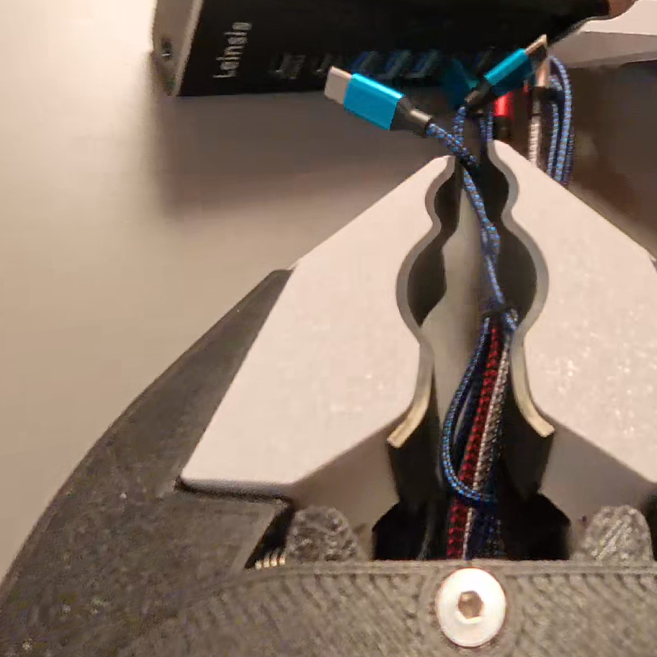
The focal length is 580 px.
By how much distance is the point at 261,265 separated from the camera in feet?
0.56

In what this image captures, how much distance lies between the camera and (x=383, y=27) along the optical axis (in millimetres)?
169

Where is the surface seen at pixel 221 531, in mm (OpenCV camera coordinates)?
(-10, 20, 70)

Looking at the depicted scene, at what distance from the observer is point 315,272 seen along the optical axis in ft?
0.32

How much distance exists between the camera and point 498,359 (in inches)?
6.05

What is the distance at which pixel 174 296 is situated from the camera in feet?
0.53

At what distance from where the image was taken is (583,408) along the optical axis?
7.0 cm

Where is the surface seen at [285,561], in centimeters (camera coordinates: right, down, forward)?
(-0.3, 2.3, 6.9)

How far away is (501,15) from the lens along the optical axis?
7.12 inches

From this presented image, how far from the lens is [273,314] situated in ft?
0.30

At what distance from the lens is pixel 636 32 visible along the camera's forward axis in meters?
0.19
